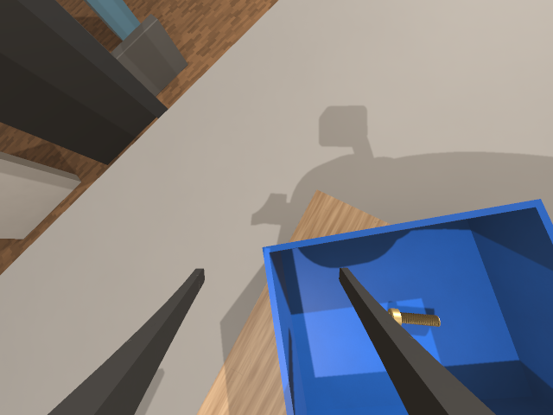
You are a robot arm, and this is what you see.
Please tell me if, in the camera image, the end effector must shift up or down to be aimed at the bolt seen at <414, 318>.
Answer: Down, in the camera frame.
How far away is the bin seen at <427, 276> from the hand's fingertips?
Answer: The fingertips are 0.136 m from the bin seen at <427, 276>.
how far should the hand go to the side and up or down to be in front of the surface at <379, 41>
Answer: The move is 0.117 m to the right and 0.194 m up.
